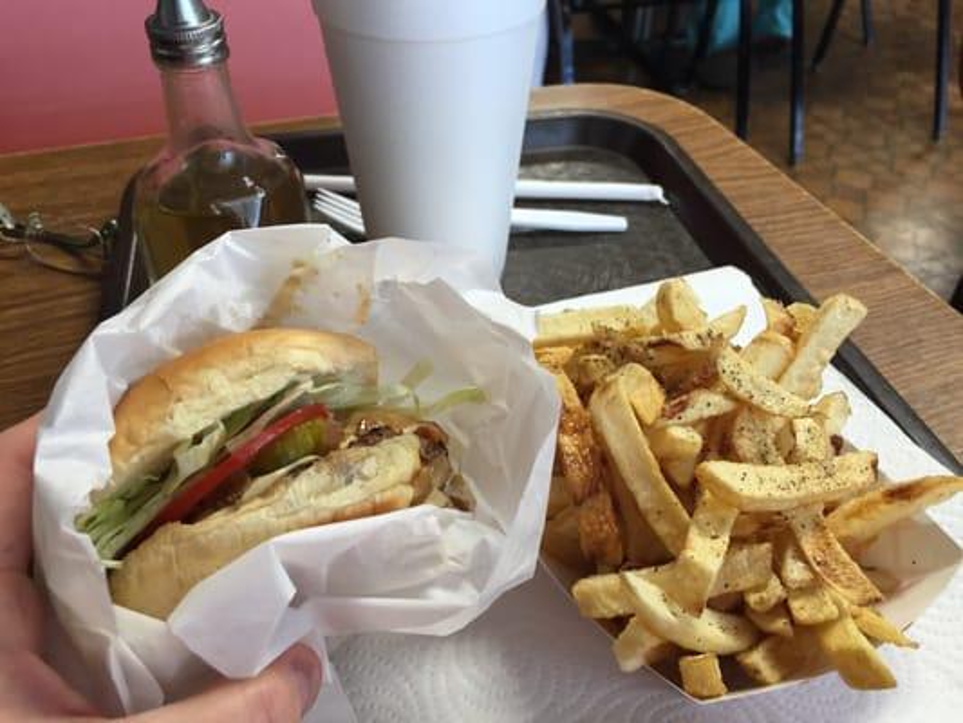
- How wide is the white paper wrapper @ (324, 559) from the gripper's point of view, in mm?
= 180
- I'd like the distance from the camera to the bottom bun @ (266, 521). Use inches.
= 18.3
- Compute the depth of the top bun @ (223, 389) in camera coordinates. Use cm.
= 48.8
